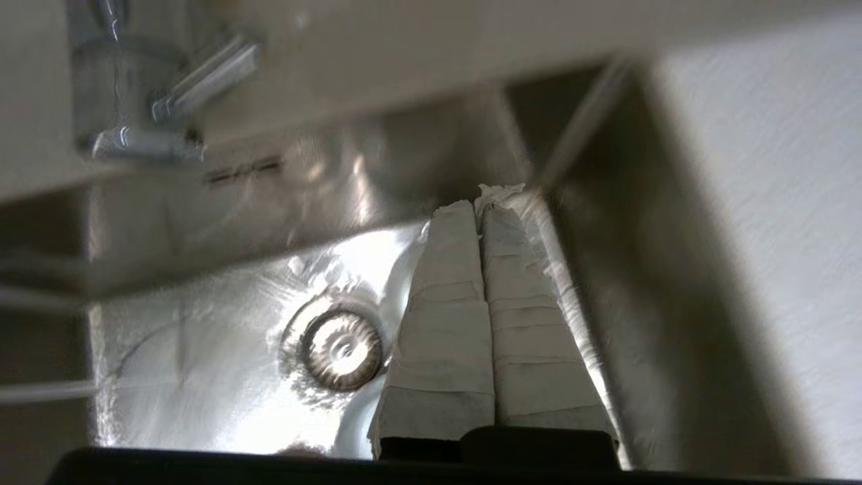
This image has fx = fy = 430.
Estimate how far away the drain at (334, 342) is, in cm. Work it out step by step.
Actual span ≈ 8.2 cm
Edges: (313, 320), (371, 379)
Span in pixels = √((371 − 313)² + (379 − 320)²) = 83 px
Distance = focal length × actual span ÷ span in pixels = 430 × 8.2 ÷ 83 = 42.5 cm
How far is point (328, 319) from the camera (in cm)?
42.9
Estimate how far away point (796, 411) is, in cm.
20.8
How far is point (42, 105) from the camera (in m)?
0.24
